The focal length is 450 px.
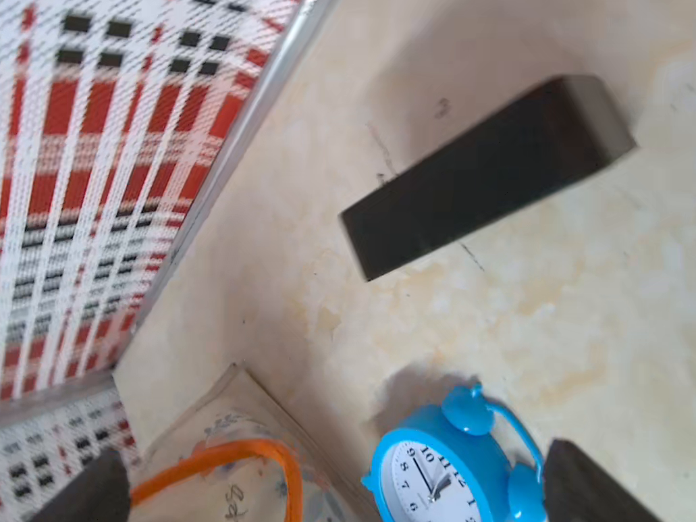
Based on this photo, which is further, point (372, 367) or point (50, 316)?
point (50, 316)

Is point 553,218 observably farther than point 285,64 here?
No

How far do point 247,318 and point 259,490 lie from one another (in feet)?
0.696

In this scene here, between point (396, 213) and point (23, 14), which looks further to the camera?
point (23, 14)

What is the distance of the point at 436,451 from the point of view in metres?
0.330

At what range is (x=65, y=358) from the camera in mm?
797

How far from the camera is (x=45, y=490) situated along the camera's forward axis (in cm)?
78.8

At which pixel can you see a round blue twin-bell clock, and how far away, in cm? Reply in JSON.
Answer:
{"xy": [442, 503], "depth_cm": 35.4}

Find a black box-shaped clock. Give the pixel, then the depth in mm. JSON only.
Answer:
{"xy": [484, 174], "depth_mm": 207}

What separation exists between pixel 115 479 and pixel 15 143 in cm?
42.8

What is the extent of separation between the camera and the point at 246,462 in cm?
36.1

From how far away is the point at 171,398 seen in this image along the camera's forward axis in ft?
2.305

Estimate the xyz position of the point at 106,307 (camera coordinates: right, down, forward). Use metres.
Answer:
(-0.402, 0.070, 0.746)

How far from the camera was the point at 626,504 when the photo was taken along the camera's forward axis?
84mm

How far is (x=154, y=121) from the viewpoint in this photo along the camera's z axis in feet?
1.575

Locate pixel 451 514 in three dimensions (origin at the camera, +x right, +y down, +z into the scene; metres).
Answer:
(0.075, 0.171, 0.350)

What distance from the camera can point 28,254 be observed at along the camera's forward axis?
21.13 inches

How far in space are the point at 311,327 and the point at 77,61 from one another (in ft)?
1.015

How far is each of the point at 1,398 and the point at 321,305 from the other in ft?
2.277
